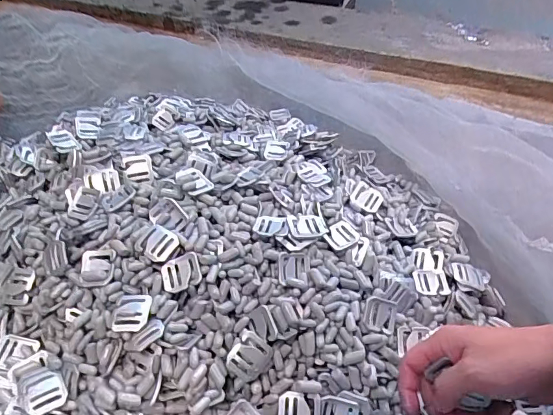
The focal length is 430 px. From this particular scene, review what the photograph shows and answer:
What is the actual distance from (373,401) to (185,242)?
0.218 meters

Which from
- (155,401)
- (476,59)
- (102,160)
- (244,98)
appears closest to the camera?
(155,401)

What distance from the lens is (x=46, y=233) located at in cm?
43.5

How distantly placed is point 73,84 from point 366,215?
1.880 ft

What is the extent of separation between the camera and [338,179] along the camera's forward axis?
0.516 m

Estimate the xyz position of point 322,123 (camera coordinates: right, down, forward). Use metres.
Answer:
(0.073, -0.132, 0.682)

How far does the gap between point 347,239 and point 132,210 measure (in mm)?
216

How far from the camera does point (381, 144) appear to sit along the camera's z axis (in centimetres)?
61.0

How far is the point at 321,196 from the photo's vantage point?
0.486 m

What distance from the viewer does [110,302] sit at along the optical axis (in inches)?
14.83

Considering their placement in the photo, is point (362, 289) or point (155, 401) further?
point (362, 289)

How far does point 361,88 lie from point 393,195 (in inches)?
6.76

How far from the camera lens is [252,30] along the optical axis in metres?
1.138

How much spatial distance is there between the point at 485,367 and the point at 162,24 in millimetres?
1187

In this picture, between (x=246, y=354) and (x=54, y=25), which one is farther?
(x=54, y=25)

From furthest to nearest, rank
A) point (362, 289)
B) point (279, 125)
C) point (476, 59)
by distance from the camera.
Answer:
point (476, 59) > point (279, 125) > point (362, 289)

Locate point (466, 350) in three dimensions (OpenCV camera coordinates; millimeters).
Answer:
(137, 103, 309)

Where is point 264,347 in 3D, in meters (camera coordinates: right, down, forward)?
(-0.010, 0.118, 0.363)

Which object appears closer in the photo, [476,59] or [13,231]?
[13,231]

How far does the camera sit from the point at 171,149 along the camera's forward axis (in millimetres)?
501

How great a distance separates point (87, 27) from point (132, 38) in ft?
0.343

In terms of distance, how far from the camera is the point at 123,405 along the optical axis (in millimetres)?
340

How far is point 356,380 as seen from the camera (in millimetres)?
370
